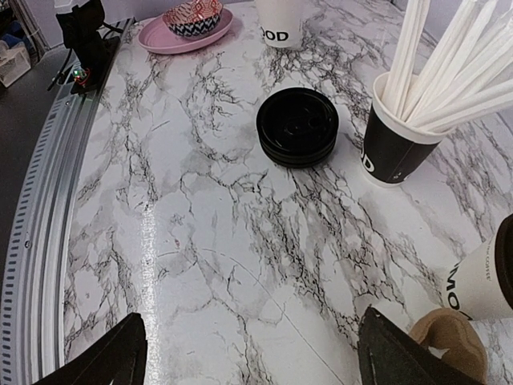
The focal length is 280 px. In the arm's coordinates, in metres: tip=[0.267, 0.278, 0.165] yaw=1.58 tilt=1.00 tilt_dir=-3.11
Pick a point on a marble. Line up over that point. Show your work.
Marble: at (252, 264)
Where the gripper would land: (258, 337)
Gap right in the image ≈ -0.005 m
Gap up in the image ≈ 0.072 m
Image right, in the arm's axes = (cos(yaw), sin(yaw)) = (cos(1.58), sin(1.58)) = (-0.009, 1.000)
Image up, in the arm's axes = (-sin(yaw), cos(yaw)) = (-1.000, -0.009)
Move = gap right × image right + gap up × image up = -0.005 × (-0.009, 1.000) + 0.072 × (-1.000, -0.009) = (-0.072, -0.006) m
New position = tip + move = (0.267, 0.278) + (-0.072, -0.006) = (0.195, 0.272) m
Length of the move = √((-0.072)² + (-0.006)²) = 0.072 m
Lined up before the move (within 0.02 m)? 0.072 ≥ 0.02, so no
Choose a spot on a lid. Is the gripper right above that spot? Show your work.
Lid: at (298, 119)
Where the gripper would land: (258, 337)
Gap right in the image ≈ 0.053 m
Gap up in the image ≈ 0.226 m
Image right, in the arm's axes = (cos(yaw), sin(yaw)) = (cos(1.58), sin(1.58)) = (-0.009, 1.000)
Image up, in the arm's axes = (-sin(yaw), cos(yaw)) = (-1.000, -0.009)
Move = gap right × image right + gap up × image up = 0.053 × (-0.009, 1.000) + 0.226 × (-1.000, -0.009) = (-0.226, 0.051) m
New position = tip + move = (0.267, 0.278) + (-0.226, 0.051) = (0.041, 0.329) m
Length of the move = √((-0.226)² + 0.051²) = 0.232 m
Lined up (within 0.02 m)? 0.232 ≥ 0.02, so no
